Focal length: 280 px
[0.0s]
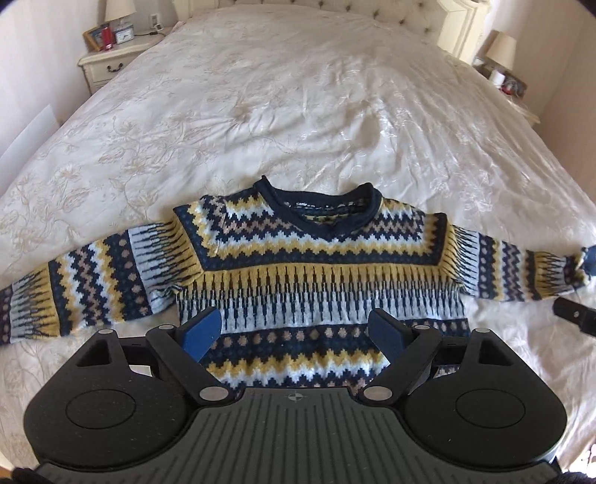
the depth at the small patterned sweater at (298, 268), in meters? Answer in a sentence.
Looking through the camera, the small patterned sweater at (298, 268) is about 0.357 m away.
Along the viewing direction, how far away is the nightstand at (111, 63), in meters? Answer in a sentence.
Measured from the camera, the nightstand at (111, 63) is 1.038 m away.
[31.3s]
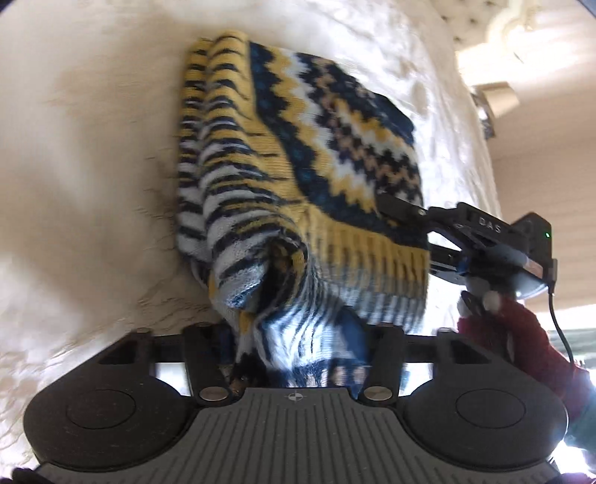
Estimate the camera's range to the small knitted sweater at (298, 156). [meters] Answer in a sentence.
In this image, the depth of the small knitted sweater at (298, 156) is roughly 0.158 m.
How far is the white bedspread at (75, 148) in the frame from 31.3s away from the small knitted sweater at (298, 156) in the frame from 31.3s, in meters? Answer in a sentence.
The white bedspread at (75, 148) in the frame from 31.3s and the small knitted sweater at (298, 156) in the frame from 31.3s are 0.121 m apart.
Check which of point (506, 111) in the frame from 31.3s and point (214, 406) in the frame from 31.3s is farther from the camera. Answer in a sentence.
Between point (506, 111) in the frame from 31.3s and point (214, 406) in the frame from 31.3s, the one lying at greater depth is point (506, 111) in the frame from 31.3s.
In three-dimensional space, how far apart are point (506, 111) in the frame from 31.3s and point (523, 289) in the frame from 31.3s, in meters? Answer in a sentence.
Between point (506, 111) in the frame from 31.3s and point (523, 289) in the frame from 31.3s, the distance is 1.946 m.
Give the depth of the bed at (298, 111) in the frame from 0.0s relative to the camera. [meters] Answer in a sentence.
Relative to the camera, the bed at (298, 111) in the frame from 0.0s sits at a depth of 0.569 m.
